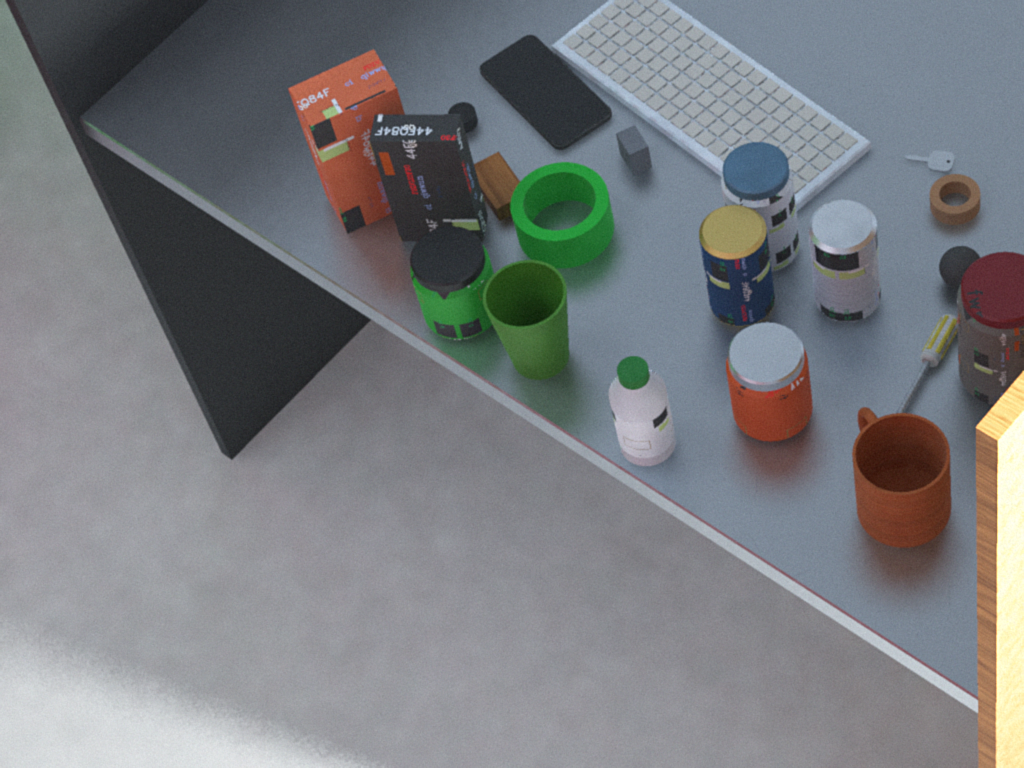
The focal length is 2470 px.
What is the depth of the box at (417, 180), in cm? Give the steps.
Real span ≈ 9.7 cm
Endpoints: (385, 189), (473, 166)
Span in pixels = √((473 − 385)² + (189 − 166)²) = 91 px
Depth = focal length × real span ÷ span in pixels = 2470 × 9.7 ÷ 91 = 263.3 cm
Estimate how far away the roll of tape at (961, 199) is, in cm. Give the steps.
Real span ≈ 4.9 cm
Endpoints: (930, 199), (979, 199)
Span in pixels = 979 − 930 = 49 px
Depth = focal length × real span ÷ span in pixels = 2470 × 4.9 ÷ 49 = 247.0 cm
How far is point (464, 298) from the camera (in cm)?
247.2
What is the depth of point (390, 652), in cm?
316.7
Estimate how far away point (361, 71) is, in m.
2.518
